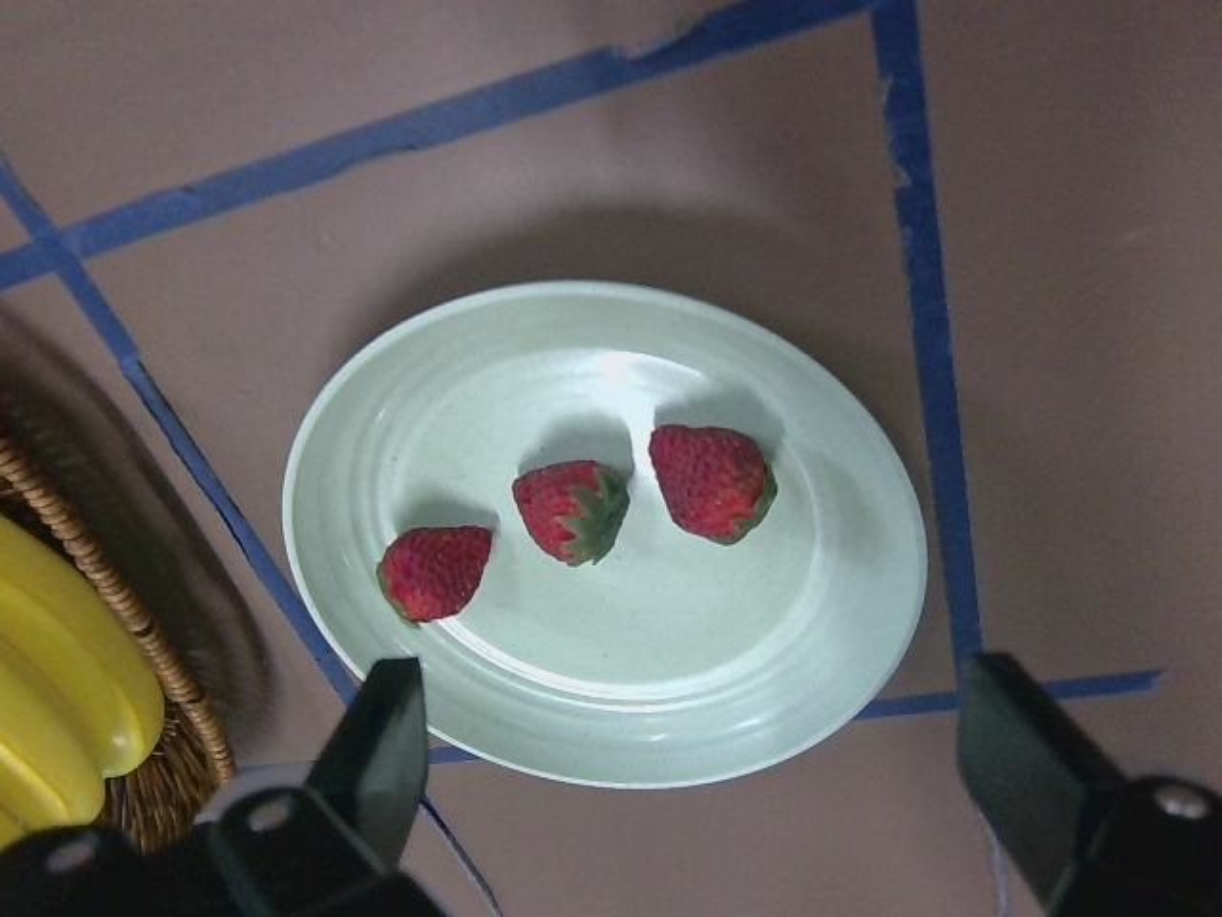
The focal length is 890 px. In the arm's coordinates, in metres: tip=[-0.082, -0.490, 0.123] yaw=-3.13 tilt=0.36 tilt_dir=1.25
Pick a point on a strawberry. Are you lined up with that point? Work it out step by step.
Strawberry: pixel (715, 476)
Going straight down, the gripper lands at: (720, 396)
Offset right in the image ≈ 0.000 m
Offset up in the image ≈ -0.017 m
Image right, in the arm's axes = (cos(yaw), sin(yaw)) = (cos(-3.13), sin(-3.13)) = (-1.000, -0.012)
Image up, in the arm's axes = (-sin(yaw), cos(yaw)) = (0.012, -1.000)
Move = offset right × image right + offset up × image up = 0.000 × (-1.000, -0.012) + (-0.017) × (0.012, -1.000) = (0.000, 0.017) m
Goal = tip + move = (-0.082, -0.490) + (0.000, 0.017) = (-0.082, -0.473) m
Length of the move = √(0.000² + 0.017²) = 0.017 m
Lined up (within 0.02 m)? 0.017 < 0.02, so yes
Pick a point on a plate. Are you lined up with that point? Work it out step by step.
Plate: pixel (684, 660)
Going straight down, the gripper lands at: (720, 396)
Offset right in the image ≈ -0.010 m
Offset up in the image ≈ -0.109 m
Image right, in the arm's axes = (cos(yaw), sin(yaw)) = (cos(-3.13), sin(-3.13)) = (-1.000, -0.012)
Image up, in the arm's axes = (-sin(yaw), cos(yaw)) = (0.012, -1.000)
Move = offset right × image right + offset up × image up = -0.010 × (-1.000, -0.012) + (-0.109) × (0.012, -1.000) = (0.009, 0.109) m
Goal = tip + move = (-0.082, -0.490) + (0.009, 0.109) = (-0.073, -0.381) m
Length of the move = √(0.009² + 0.109²) = 0.109 m
Lined up (within 0.02 m)? 0.109 ≥ 0.02, so no
